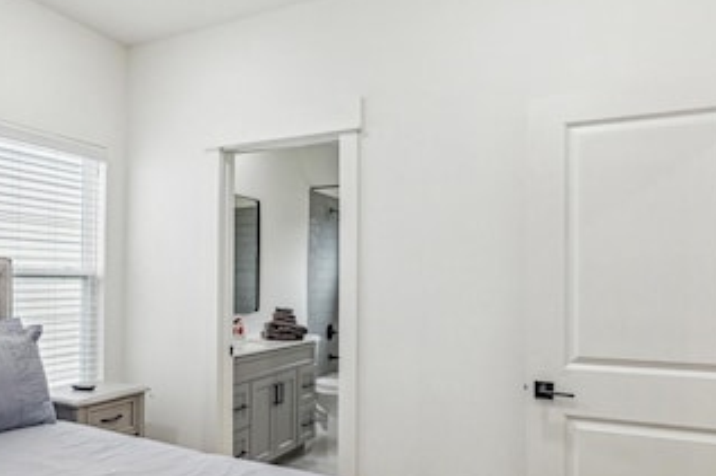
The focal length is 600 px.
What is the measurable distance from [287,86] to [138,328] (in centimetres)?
168

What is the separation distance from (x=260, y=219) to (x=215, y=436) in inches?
87.7

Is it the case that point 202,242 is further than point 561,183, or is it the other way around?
point 202,242

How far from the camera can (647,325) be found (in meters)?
2.31

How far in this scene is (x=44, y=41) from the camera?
3107 millimetres

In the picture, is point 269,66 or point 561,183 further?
point 269,66

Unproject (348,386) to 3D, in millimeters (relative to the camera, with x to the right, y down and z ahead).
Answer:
(-59, 733, 2853)

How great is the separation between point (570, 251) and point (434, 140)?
0.79m

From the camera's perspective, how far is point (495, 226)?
8.73ft

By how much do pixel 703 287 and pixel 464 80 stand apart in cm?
128

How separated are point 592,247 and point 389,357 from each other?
39.6 inches

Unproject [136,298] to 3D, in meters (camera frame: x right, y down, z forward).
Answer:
(-1.37, 0.38, 3.50)

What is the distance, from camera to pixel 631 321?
7.65 feet

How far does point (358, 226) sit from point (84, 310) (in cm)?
173

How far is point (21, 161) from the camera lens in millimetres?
2982

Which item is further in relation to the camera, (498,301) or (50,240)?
(50,240)

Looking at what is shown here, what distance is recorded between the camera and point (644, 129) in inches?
93.4

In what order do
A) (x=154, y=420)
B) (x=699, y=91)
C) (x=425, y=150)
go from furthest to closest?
(x=154, y=420), (x=425, y=150), (x=699, y=91)

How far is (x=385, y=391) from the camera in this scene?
2810mm

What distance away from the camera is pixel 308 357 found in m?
4.67

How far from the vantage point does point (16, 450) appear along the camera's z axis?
6.23ft

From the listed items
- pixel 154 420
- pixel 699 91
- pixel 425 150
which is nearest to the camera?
pixel 699 91

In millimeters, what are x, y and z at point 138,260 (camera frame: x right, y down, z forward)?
(-1358, 145, 3519)
